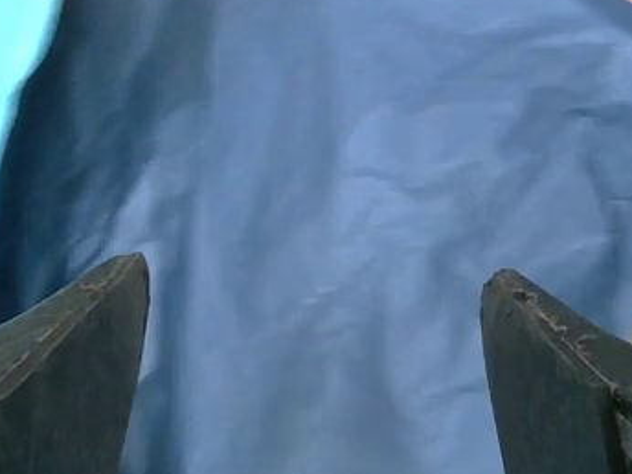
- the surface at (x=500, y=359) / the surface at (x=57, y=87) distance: 30.5 cm
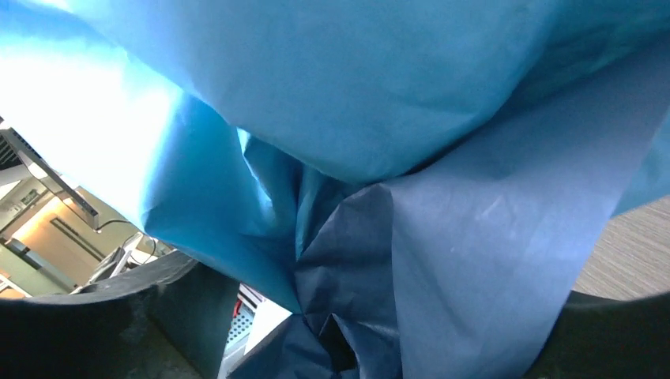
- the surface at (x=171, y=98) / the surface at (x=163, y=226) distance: 3.1 cm
